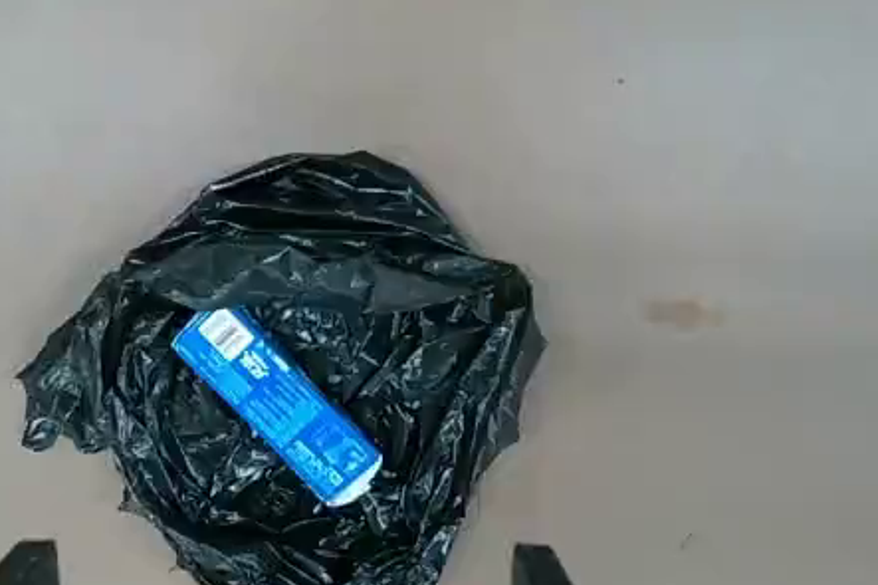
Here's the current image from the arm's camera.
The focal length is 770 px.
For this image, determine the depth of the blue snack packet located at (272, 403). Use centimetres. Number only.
57.6
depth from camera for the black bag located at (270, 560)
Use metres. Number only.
0.619
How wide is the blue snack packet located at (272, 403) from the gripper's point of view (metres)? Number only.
0.057
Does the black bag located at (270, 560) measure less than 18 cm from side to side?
no
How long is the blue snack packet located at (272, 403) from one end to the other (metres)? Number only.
0.189
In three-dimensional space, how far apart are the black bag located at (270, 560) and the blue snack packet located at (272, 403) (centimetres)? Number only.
13.9
